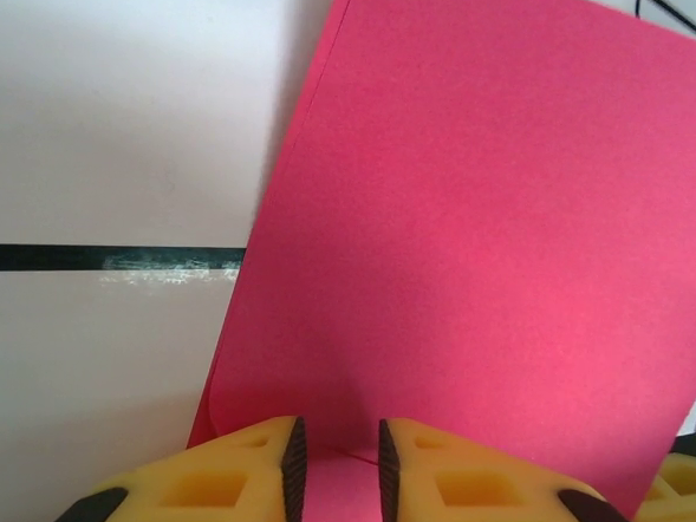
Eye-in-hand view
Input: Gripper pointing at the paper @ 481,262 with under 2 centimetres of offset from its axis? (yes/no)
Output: no
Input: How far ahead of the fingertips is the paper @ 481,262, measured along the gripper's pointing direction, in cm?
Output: Still 1.7 centimetres.
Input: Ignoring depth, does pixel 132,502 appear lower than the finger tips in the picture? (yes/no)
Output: Yes.
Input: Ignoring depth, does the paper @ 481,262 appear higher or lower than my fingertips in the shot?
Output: In the shot, the paper @ 481,262 appears higher than the fingertips.
